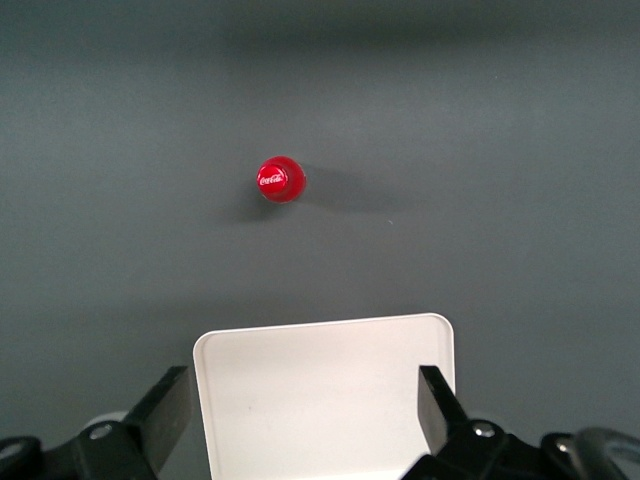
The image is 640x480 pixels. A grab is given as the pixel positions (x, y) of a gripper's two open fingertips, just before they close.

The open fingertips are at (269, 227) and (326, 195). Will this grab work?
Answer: No

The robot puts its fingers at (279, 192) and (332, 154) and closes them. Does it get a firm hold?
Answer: No

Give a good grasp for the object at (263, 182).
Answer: [[276, 207], [287, 154]]

